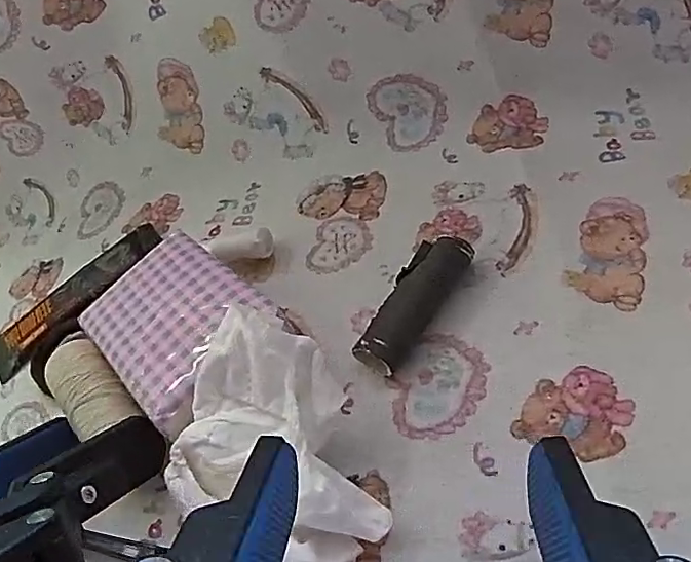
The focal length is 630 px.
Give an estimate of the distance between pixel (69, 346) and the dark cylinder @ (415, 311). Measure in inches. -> 5.1 in.
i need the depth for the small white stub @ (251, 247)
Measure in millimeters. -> 242 mm.
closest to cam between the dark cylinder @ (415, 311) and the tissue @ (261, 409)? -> The tissue.
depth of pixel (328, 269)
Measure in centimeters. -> 22.8 cm.
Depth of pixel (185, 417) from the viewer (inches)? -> 6.9 in.
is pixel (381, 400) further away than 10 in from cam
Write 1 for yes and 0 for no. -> 0
